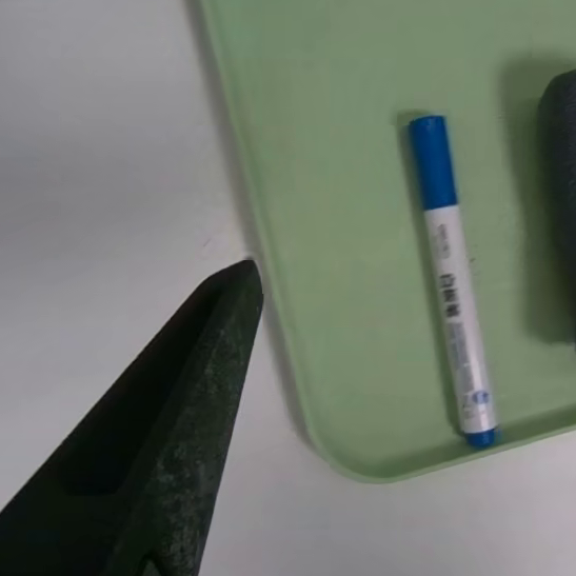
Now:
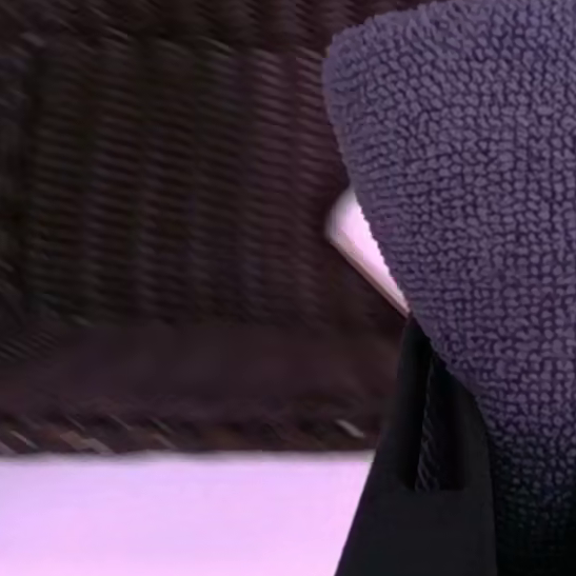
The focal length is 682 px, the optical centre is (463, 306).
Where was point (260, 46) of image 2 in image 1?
out of view
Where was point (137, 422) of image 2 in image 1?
out of view
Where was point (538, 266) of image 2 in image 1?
moved
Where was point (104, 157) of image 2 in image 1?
out of view
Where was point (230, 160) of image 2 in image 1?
out of view
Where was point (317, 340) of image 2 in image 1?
out of view
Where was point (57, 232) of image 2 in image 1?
out of view
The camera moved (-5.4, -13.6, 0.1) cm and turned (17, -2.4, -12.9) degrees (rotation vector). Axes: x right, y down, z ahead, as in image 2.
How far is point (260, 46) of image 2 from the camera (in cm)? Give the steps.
Match in image 1: out of view, so can't triangulate
Depth by eye ≈ 30.4 cm
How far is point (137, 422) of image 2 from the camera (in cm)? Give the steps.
Match in image 1: out of view, so can't triangulate
Depth by eye ≈ 19.1 cm
